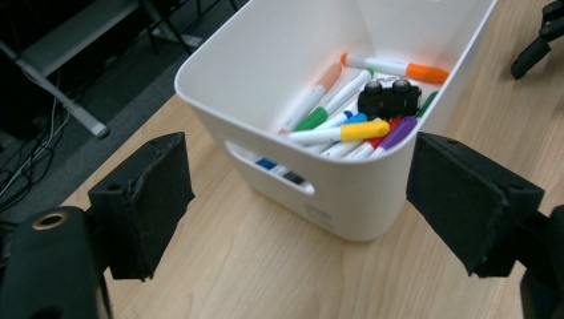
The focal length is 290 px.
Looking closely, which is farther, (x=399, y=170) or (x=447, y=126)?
(x=447, y=126)

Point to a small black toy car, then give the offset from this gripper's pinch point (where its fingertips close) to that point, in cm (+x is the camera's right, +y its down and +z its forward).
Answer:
(389, 100), offset (10.4, -5.5, 18.4)

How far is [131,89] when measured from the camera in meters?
1.767

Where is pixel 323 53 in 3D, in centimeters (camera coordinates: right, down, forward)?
(5.4, -13.7, 37.3)

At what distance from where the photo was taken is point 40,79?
1.516 m

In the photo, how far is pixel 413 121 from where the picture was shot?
0.279m

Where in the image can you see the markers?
(346, 129)

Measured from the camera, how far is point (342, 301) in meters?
0.239

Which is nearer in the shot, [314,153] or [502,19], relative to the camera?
[314,153]

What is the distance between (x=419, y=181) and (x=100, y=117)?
6.384 feet

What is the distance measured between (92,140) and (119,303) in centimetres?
158.4

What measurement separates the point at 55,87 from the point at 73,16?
42.6 centimetres

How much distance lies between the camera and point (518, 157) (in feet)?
0.889

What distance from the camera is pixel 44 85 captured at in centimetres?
154.2

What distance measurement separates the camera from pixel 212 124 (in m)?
0.210

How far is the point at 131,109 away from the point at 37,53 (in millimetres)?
546

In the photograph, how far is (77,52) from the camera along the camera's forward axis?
1.680 m

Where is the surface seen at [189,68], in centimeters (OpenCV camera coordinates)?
(-7.4, -7.3, 23.0)

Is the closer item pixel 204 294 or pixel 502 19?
pixel 204 294
